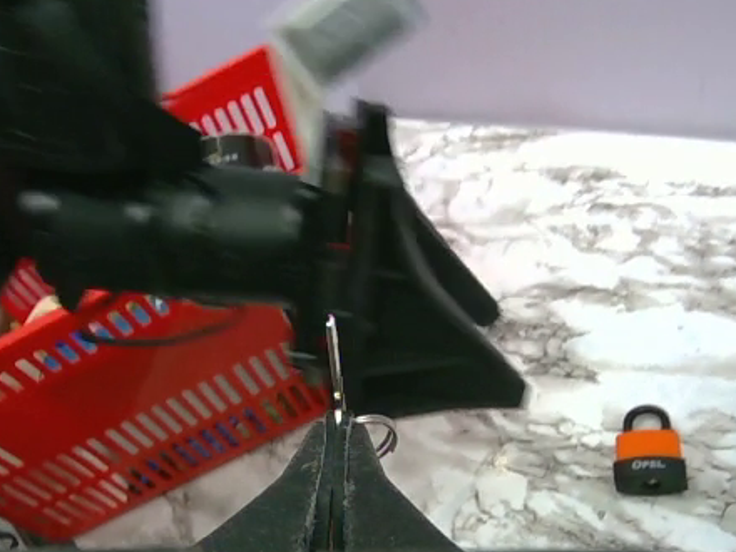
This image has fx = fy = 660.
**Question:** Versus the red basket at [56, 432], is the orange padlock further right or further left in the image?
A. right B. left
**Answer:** A.

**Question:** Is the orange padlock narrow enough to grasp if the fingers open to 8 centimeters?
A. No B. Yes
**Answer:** B.

